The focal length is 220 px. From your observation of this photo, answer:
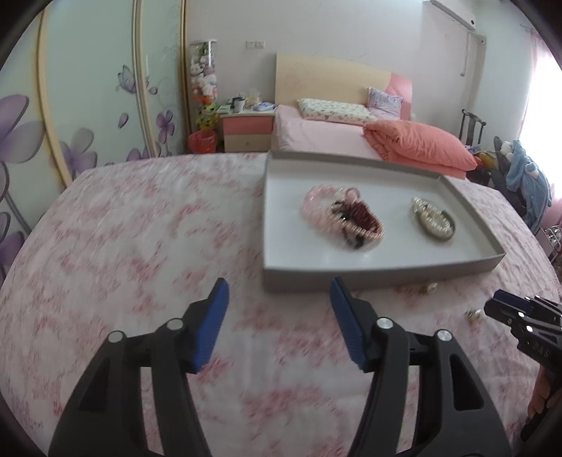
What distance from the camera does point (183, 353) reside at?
2.43 inches

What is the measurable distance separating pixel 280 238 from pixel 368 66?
7.435ft

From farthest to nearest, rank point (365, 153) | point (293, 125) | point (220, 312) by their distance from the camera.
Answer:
point (293, 125) > point (365, 153) > point (220, 312)

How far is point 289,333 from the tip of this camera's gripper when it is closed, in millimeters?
48

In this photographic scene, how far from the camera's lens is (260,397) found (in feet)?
0.368

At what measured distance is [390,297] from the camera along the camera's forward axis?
172mm

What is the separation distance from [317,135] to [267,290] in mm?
1328

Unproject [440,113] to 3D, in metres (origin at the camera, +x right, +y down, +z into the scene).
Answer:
(2.040, -1.478, 1.864)

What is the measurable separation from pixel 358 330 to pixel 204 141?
1891mm

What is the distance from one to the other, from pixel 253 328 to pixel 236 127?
1.854 metres

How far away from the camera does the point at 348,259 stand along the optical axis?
203mm

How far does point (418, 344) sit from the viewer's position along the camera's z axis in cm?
6.4

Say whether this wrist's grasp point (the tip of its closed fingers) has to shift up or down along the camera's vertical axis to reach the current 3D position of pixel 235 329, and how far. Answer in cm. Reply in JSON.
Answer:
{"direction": "down", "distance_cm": 4.1}

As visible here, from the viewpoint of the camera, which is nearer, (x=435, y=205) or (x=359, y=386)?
(x=359, y=386)

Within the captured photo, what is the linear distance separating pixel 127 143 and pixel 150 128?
25.2 centimetres

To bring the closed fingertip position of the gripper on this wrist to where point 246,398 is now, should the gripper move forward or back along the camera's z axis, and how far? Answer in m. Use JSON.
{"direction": "back", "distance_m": 0.020}

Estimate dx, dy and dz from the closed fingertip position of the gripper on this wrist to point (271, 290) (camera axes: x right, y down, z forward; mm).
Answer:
(-7, 14, 39)

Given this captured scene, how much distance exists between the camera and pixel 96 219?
0.739ft

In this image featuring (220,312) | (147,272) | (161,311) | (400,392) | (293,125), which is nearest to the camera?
(400,392)

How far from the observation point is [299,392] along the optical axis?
0.115 meters

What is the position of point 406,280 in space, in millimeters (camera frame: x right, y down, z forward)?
(116, 47, 170)

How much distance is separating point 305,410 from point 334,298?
0.085 metres

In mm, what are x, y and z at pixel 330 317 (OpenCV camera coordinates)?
(40, 70, 159)

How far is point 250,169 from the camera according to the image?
1.063ft

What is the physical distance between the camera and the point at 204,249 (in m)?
0.204

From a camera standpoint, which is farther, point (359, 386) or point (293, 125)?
point (293, 125)
